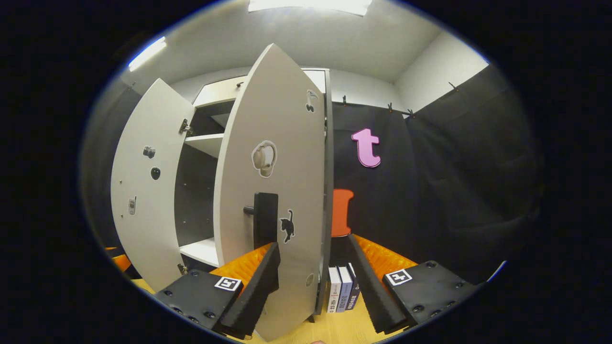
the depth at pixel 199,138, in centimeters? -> Approximately 39.1 centimeters
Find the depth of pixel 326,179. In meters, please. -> Approximately 0.346 meters
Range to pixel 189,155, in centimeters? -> Approximately 44.1 centimeters
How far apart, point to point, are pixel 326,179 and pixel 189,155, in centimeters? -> Approximately 50.4 centimeters
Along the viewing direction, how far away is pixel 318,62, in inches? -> Approximately 60.1 inches
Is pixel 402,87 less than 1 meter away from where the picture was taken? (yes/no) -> No
